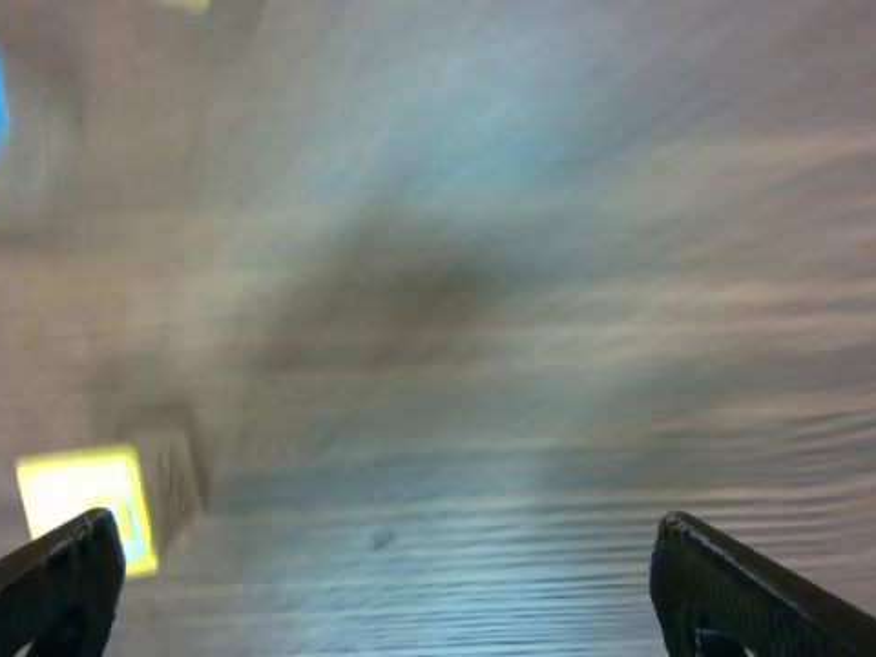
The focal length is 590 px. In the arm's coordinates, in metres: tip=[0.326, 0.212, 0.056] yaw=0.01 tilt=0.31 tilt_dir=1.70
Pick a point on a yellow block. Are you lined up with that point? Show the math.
Yellow block: pixel (83, 480)
Spot straight below the gripper: (394, 423)
Offset right in the picture ≈ -0.071 m
Offset up in the picture ≈ -0.007 m
Picture right, in the arm's axes = (cos(yaw), sin(yaw)) = (cos(0.01), sin(0.01)) = (1.000, 0.010)
Picture up, in the arm's axes = (-sin(yaw), cos(yaw)) = (-0.010, 1.000)
Move = offset right · picture right + offset up · picture up = -0.071 · (1.000, 0.010) + (-0.007) · (-0.010, 1.000) = (-0.071, -0.008) m
Goal = tip + move = (0.326, 0.212) + (-0.071, -0.008) = (0.255, 0.204) m
Distance to move = √((-0.071)² + (-0.008)²) = 0.071 m
Lined up (within 0.02 m)? 0.071 ≥ 0.02, so no
